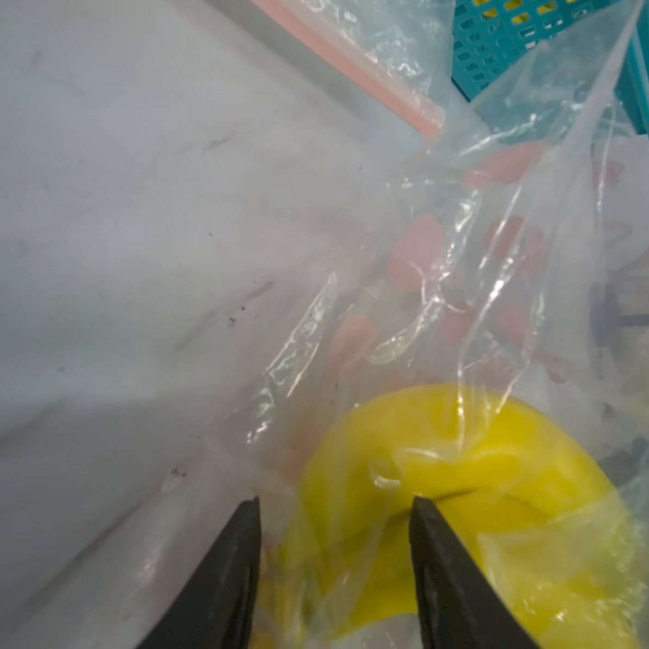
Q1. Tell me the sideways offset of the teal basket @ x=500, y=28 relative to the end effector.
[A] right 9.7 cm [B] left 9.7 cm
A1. [A]

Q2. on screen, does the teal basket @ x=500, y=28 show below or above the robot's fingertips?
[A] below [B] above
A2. [B]

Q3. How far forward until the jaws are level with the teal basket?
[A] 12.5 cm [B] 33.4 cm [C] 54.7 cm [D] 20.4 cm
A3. [D]

